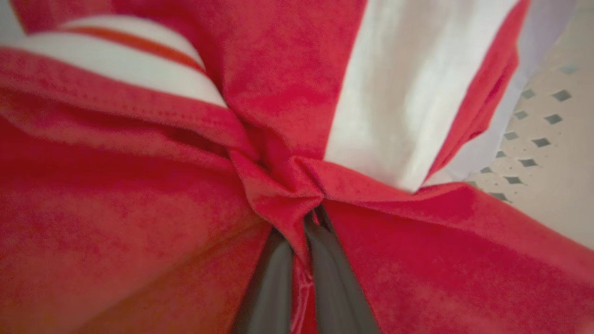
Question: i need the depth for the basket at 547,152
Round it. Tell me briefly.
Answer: It's roughly 10 cm from the lens.

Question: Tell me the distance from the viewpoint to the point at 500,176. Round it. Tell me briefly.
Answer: It's roughly 11 cm from the lens.

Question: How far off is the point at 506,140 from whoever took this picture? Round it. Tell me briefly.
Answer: 12 cm.

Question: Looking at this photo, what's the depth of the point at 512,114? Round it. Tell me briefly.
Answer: I'd say 12 cm.

